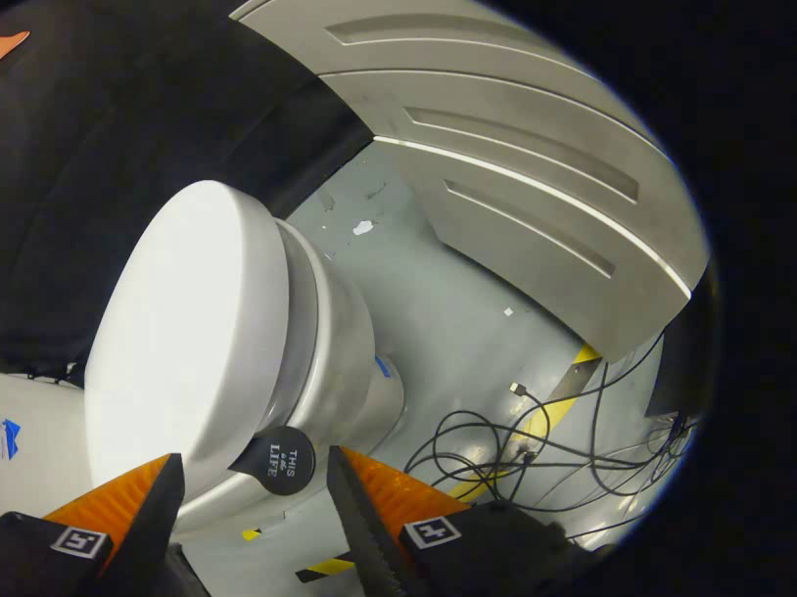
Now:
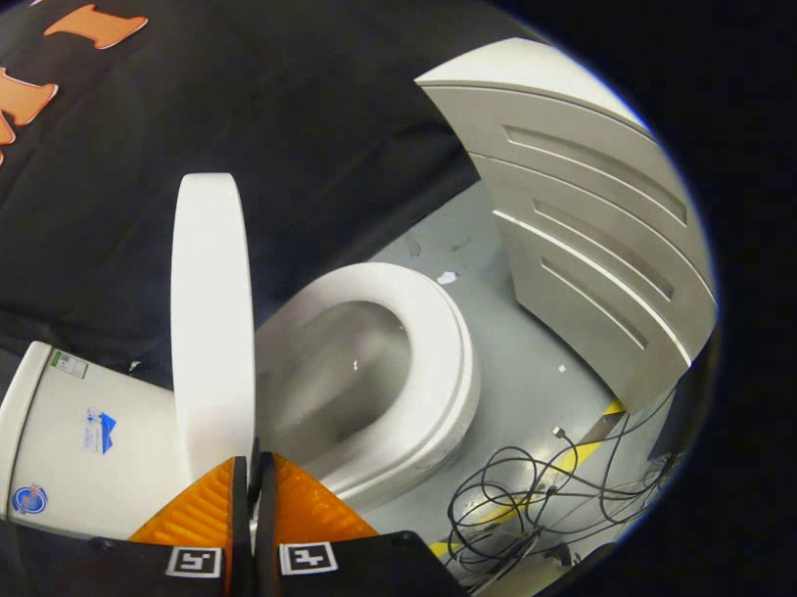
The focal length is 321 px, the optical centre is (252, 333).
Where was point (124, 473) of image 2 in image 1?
[31, 475]
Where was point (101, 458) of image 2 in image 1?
[8, 463]
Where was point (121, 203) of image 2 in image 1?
[18, 207]
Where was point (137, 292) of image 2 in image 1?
[54, 291]
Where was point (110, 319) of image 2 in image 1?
[37, 323]
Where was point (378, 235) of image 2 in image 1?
[291, 195]
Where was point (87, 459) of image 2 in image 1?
out of view
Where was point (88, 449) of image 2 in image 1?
out of view
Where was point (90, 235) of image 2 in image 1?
out of view
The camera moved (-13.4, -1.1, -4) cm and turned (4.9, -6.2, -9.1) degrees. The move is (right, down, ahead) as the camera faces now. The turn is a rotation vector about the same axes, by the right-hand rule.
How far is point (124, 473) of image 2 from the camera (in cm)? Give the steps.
Match in image 1: (31, 475)
Lens distortion: too large to triangulate
Depth by eye ≈ 37.8 cm
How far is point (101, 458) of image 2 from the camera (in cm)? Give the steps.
Match in image 1: (8, 463)
Lens distortion: too large to triangulate
Depth by eye ≈ 37.5 cm
